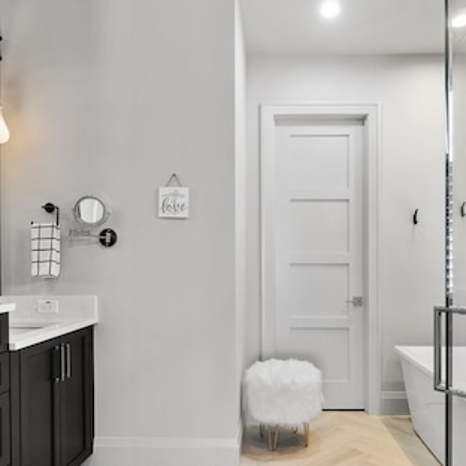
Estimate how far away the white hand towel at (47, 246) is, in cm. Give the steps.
Opposite edges: (45, 222), (45, 278)
Actual size ≈ 31.0 cm
Size in pixels = 278 − 222 = 56 px
Focal length ≈ 450 px
Depth = focal length × actual size ÷ size in pixels = 450 × 31.0 ÷ 56 = 249.1 cm
